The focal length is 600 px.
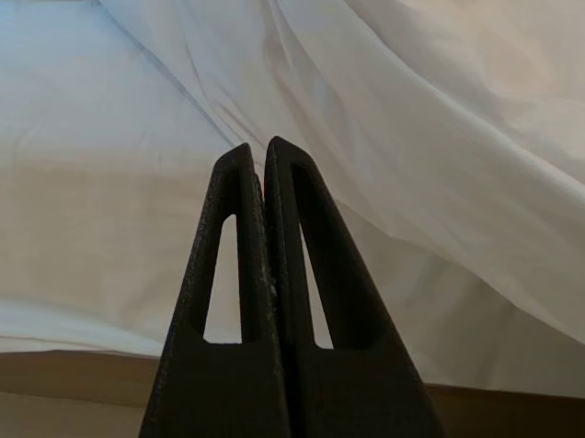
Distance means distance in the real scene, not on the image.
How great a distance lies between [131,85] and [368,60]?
24.0cm

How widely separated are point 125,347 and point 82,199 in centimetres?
17.6

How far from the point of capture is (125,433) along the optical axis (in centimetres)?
83.9

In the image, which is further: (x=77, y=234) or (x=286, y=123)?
(x=77, y=234)

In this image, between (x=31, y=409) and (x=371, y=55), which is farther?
(x=31, y=409)

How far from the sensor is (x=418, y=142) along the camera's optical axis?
30.7 cm

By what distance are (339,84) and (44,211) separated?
29.6 centimetres

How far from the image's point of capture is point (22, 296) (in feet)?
1.871

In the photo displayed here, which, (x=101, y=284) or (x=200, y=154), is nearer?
(x=200, y=154)

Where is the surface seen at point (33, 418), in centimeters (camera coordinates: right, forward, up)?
(-37.5, 84.2, -29.0)

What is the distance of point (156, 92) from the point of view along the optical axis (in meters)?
0.466

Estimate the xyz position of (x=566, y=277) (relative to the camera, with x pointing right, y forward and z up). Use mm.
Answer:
(124, 299, -27)

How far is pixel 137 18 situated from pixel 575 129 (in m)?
0.337

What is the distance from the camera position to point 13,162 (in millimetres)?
459

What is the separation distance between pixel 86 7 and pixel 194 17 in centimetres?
18.2

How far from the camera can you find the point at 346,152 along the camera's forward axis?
373 millimetres

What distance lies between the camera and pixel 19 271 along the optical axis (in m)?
0.544

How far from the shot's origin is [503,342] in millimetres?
550

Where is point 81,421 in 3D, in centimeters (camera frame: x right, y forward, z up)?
(-30.4, 84.5, -29.3)

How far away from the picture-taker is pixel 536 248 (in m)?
0.296

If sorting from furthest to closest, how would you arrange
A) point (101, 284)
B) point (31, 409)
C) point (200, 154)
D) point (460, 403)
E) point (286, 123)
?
1. point (31, 409)
2. point (460, 403)
3. point (101, 284)
4. point (200, 154)
5. point (286, 123)

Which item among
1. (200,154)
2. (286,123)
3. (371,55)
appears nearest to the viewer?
(371,55)

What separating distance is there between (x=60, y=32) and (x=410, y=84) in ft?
1.148
